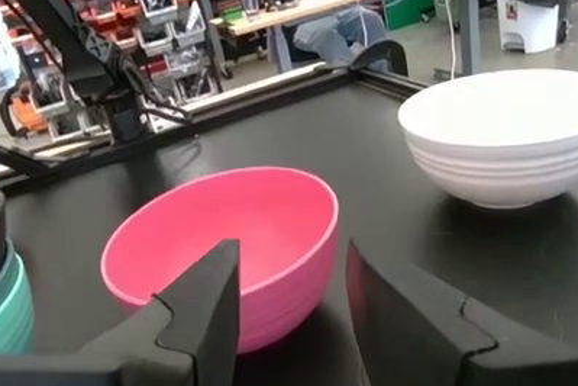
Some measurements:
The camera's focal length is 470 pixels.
Q: How far apart are the jaw tips and the pink bowl at [260, 205]?
A: ~24.3 centimeters
